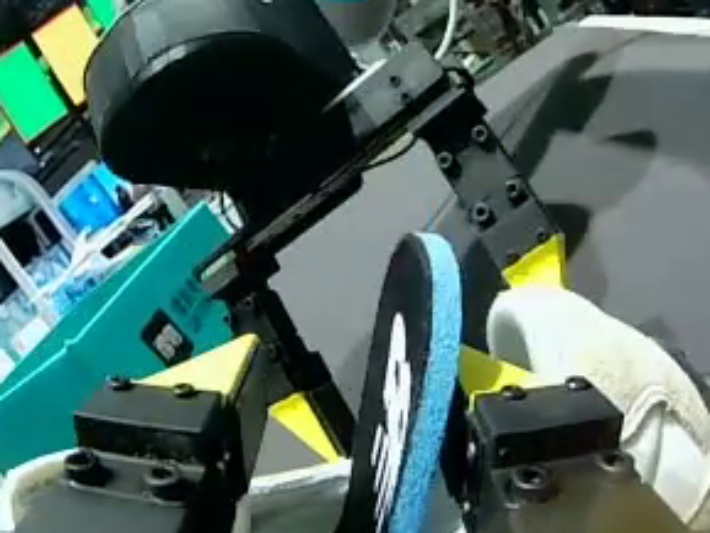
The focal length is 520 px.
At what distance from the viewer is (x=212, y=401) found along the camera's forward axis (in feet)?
0.288

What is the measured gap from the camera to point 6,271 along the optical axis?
4.975 m

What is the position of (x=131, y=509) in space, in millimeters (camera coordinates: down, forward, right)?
(37, 65, -32)

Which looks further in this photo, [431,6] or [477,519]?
[431,6]

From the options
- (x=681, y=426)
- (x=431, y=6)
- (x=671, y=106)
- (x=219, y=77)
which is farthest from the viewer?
(x=431, y=6)

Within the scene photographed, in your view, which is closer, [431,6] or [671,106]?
[671,106]

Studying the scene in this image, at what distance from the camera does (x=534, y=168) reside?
447 millimetres

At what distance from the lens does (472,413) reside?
8.8 centimetres

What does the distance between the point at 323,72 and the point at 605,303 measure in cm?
19.7

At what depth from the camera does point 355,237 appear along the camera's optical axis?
632 mm

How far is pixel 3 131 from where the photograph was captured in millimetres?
5968

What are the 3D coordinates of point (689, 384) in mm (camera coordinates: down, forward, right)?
(32, 101, 76)

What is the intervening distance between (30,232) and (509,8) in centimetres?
554.4

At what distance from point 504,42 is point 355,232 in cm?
180.9

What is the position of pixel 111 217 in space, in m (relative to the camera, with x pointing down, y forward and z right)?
(-0.462, 5.577, -2.820)

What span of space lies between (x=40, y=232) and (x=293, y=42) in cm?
629.7

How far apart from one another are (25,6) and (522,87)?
24.963 ft

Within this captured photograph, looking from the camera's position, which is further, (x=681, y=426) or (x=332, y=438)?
(x=332, y=438)

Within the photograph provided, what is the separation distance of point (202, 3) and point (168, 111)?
32 mm

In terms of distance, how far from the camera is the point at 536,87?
63.2 centimetres

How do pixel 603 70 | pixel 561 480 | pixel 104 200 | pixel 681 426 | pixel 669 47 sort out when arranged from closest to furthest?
pixel 561 480 → pixel 681 426 → pixel 669 47 → pixel 603 70 → pixel 104 200

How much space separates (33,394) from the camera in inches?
16.30

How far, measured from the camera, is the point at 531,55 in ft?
2.592
